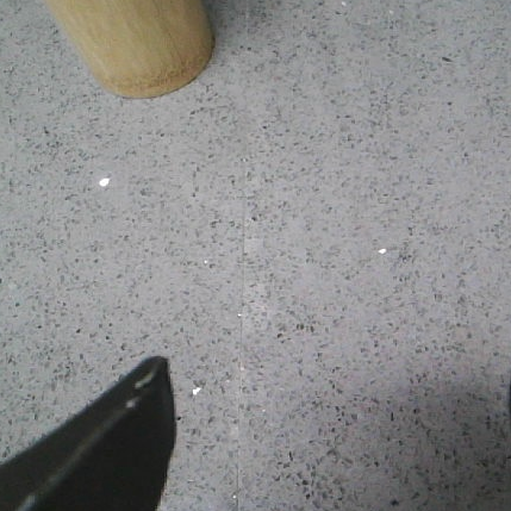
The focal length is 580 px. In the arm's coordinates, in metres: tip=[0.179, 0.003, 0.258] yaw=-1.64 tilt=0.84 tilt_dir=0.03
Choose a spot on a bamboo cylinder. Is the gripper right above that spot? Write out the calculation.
Bamboo cylinder: at (134, 18)
Where the gripper would land: (391, 473)
Error right in the image ≈ -0.117 m
Error up in the image ≈ 0.213 m
Image right, in the arm's axes = (cos(yaw), sin(yaw)) = (cos(-1.64), sin(-1.64)) = (-0.069, -0.998)
Image up, in the arm's axes = (-sin(yaw), cos(yaw)) = (0.998, -0.069)
Move = error right * image right + error up * image up = -0.117 * (-0.069, -0.998) + 0.213 * (0.998, -0.069) = (0.221, 0.102) m
Goal = tip + move = (0.179, 0.003) + (0.221, 0.102) = (0.400, 0.105) m
Length of the move = sqrt(0.221^2 + 0.102^2) = 0.243 m
Lined up (within 0.02 m)? 0.243 >= 0.02, so no
